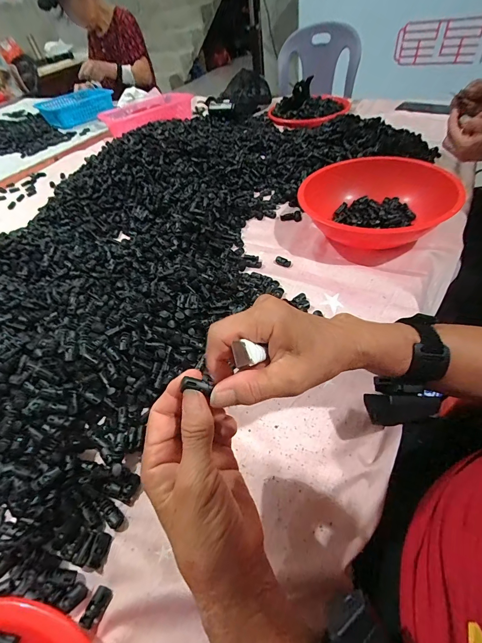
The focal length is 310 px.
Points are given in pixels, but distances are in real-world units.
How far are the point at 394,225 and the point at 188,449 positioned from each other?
1.688 feet

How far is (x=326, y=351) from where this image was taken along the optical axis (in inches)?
9.31

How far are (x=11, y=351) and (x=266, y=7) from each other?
8.375 ft

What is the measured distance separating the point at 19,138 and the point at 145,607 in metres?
1.416

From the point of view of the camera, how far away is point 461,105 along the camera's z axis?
0.577m

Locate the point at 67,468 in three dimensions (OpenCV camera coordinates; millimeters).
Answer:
(-184, 156, 331)

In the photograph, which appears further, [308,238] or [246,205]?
[246,205]

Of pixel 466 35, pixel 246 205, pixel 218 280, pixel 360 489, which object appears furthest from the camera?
pixel 466 35

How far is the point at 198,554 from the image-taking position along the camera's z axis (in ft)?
0.585

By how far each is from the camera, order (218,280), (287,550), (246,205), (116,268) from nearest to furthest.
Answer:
1. (287,550)
2. (218,280)
3. (116,268)
4. (246,205)

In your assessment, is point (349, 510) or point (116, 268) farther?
point (116, 268)

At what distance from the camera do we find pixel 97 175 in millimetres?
719

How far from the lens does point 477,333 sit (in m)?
0.302

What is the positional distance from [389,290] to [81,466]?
17.95 inches

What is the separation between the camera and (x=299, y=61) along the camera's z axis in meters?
1.286

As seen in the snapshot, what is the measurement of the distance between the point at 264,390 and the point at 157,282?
0.328 m

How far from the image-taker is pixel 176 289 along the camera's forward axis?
1.566ft

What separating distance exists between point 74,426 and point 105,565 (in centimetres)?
14.4

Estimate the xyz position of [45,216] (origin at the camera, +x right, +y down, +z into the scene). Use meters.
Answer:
(-0.432, -0.232, 0.687)

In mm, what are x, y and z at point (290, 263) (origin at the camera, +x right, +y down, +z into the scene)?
(83, -98, 527)

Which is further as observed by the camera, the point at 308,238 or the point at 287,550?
the point at 308,238

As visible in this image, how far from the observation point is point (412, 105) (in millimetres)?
887

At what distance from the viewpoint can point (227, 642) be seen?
174mm
